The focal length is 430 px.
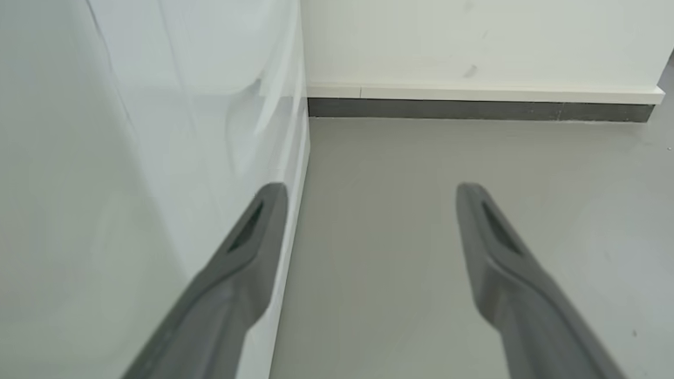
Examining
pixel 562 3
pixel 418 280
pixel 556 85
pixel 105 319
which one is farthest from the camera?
pixel 556 85

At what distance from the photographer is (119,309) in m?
0.28

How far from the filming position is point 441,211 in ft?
2.25

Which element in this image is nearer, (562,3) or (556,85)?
(562,3)

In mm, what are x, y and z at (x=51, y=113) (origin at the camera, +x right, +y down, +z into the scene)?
(-116, -31, 179)

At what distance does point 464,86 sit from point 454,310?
17.69 inches

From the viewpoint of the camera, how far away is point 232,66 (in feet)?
1.02

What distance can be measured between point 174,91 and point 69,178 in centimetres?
6.3

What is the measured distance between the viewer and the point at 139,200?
0.695 ft

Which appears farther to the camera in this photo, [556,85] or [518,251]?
[556,85]

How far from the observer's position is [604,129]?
828mm

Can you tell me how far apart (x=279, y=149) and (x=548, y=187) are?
1.567 feet

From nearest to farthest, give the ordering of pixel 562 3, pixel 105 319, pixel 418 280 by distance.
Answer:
1. pixel 105 319
2. pixel 418 280
3. pixel 562 3

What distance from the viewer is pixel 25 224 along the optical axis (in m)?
0.23

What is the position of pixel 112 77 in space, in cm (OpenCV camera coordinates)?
(-8.5, -4.3, 16.7)

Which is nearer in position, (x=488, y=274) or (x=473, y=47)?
(x=488, y=274)

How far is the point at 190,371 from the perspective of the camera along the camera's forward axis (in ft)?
0.23

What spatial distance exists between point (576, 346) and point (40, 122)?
0.20m

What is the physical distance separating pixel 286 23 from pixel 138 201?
39.4cm

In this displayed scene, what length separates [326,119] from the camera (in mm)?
886

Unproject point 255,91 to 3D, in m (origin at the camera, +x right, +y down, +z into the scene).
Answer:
(-0.072, -0.088, 0.385)

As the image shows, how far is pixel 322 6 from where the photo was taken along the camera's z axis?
745mm
